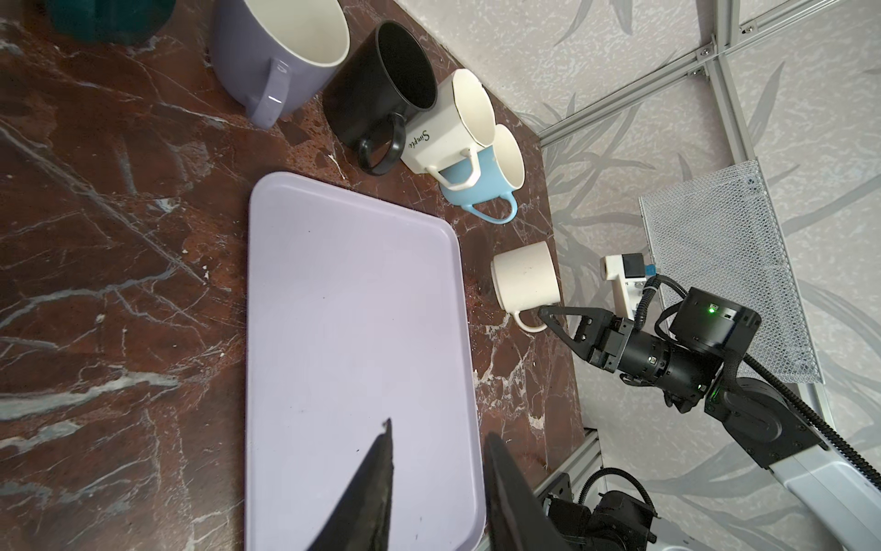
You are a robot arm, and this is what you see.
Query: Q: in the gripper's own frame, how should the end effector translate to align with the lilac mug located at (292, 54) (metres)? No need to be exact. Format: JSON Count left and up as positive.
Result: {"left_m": 0.10, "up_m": 0.12}
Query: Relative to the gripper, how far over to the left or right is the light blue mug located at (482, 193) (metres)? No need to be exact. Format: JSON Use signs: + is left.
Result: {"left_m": -0.06}
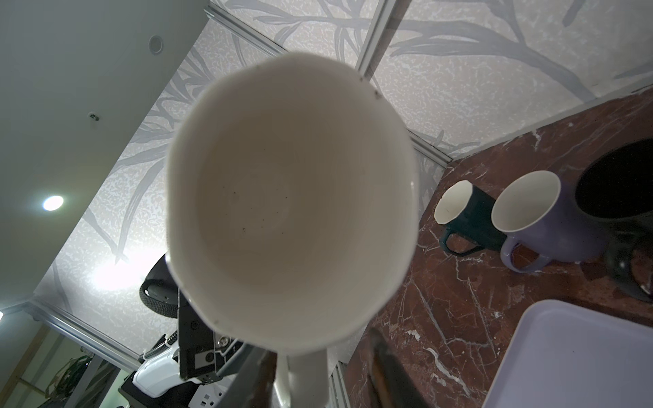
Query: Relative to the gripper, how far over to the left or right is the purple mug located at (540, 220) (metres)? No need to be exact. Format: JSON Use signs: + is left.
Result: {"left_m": -0.26}
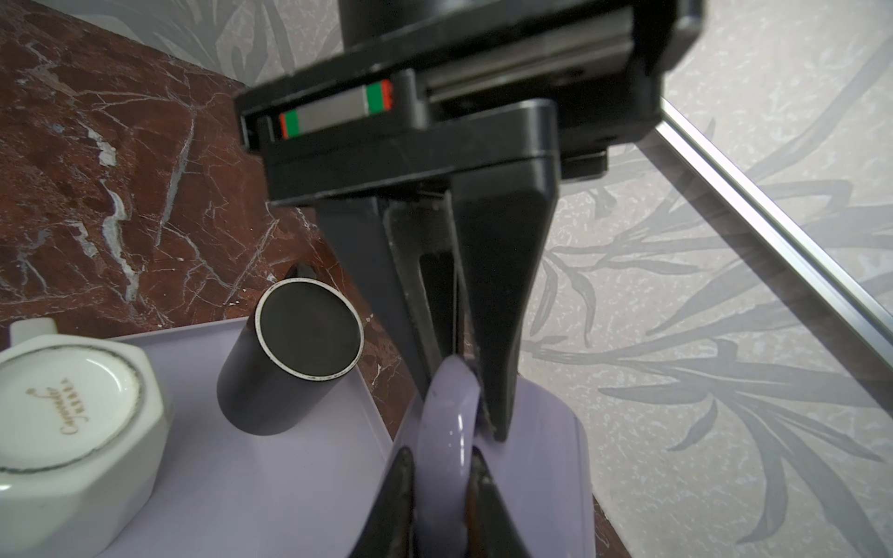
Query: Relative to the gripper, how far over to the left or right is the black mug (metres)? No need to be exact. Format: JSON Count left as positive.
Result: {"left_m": 0.10}
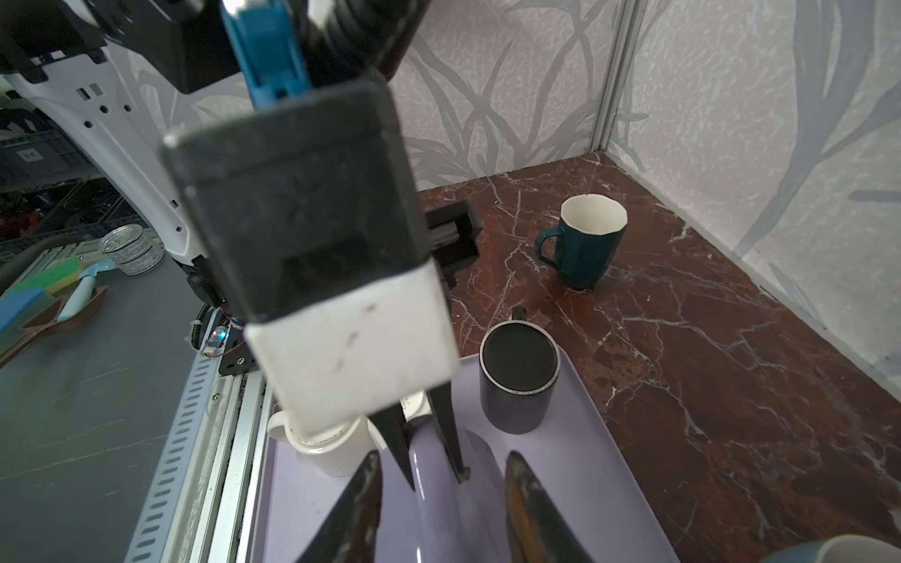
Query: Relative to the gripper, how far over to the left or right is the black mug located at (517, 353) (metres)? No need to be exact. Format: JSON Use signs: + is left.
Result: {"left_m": -0.08}
